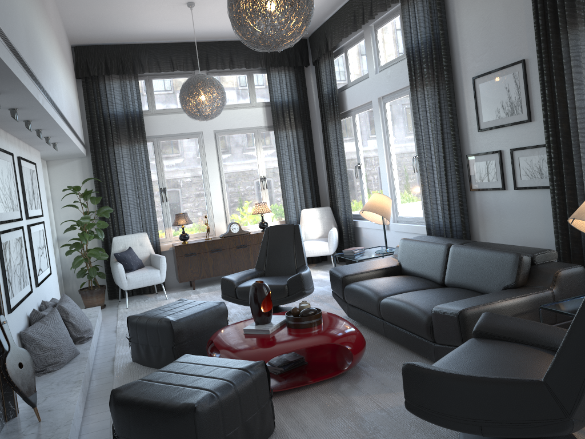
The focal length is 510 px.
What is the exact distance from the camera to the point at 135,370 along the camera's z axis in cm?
375

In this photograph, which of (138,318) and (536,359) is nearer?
(536,359)

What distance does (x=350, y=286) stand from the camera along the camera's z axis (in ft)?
13.5

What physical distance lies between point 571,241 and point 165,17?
15.7 feet

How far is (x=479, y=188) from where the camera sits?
173 inches

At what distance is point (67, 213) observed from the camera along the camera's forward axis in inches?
257

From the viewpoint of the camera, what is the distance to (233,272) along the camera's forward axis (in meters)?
6.70

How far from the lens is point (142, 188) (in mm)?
6718

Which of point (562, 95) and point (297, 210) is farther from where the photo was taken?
point (297, 210)

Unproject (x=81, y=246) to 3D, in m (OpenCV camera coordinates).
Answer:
(-2.48, 0.55, 5.97)

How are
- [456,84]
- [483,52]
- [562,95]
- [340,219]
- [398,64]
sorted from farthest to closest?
[340,219]
[398,64]
[456,84]
[483,52]
[562,95]

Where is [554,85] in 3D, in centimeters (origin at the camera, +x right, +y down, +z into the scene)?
(178, -77, 344)

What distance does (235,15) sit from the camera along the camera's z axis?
9.31 ft

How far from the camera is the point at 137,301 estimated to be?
627cm

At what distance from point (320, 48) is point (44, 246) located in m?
4.31

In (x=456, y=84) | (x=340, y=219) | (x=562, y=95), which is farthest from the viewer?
(x=340, y=219)

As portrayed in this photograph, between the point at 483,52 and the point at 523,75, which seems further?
the point at 483,52

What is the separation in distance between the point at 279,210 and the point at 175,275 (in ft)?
5.67

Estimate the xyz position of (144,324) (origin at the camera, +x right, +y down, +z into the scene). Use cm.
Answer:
(-110, 93, 375)

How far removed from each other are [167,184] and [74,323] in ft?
10.1

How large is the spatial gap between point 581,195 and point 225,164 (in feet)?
15.8

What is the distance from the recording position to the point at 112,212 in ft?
21.6

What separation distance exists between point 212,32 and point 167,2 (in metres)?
1.25
